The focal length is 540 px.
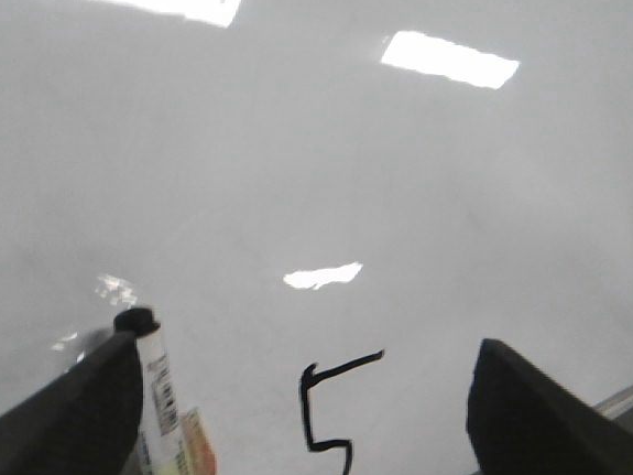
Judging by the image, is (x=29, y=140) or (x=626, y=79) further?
(x=626, y=79)

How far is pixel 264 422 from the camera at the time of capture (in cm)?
23.6

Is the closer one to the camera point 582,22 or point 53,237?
point 53,237

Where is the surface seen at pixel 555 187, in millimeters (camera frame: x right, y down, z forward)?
(171, -36, 391)

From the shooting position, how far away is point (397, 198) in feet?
0.93

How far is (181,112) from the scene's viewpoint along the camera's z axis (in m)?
0.20

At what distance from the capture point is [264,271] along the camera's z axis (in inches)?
9.07

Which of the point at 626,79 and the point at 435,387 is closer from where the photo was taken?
the point at 435,387

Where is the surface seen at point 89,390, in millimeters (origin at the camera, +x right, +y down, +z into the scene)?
(-36, 24, 87)

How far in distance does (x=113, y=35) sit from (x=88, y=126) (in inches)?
1.25

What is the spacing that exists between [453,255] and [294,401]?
130 millimetres

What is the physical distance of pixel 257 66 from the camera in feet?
0.72

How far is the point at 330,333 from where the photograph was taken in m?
0.26

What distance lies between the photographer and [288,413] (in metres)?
0.24

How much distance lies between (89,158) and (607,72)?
1.343ft

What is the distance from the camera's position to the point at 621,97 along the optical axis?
453 millimetres

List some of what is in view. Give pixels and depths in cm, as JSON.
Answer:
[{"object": "marker", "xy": [156, 385], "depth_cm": 18.7}]

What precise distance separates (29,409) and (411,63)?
24.7 cm
